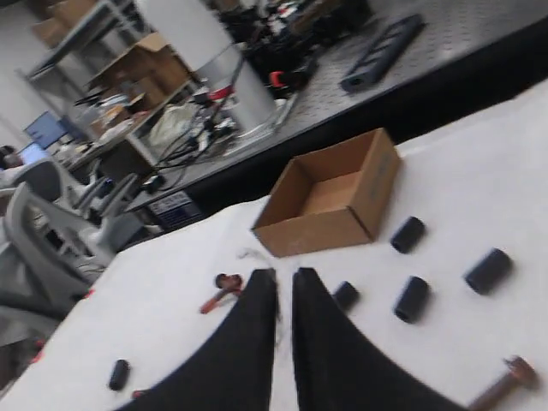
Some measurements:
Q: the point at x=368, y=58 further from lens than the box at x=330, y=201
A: Yes
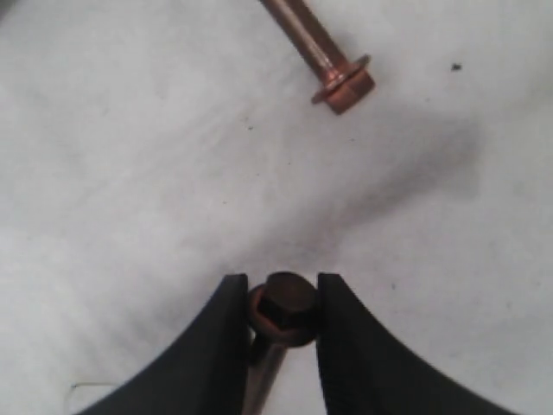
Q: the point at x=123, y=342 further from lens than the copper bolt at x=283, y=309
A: Yes
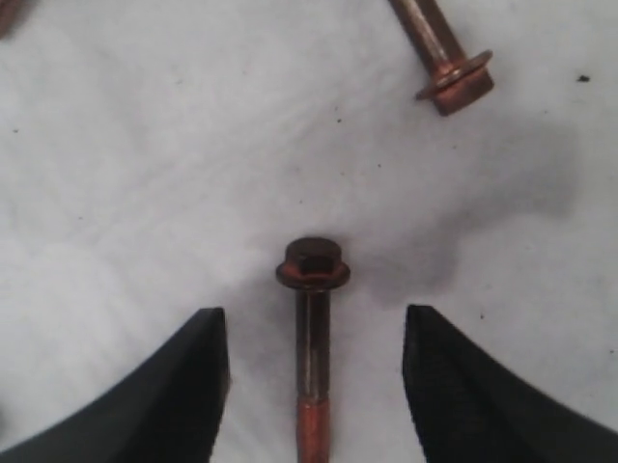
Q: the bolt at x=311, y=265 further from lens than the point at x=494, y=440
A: Yes
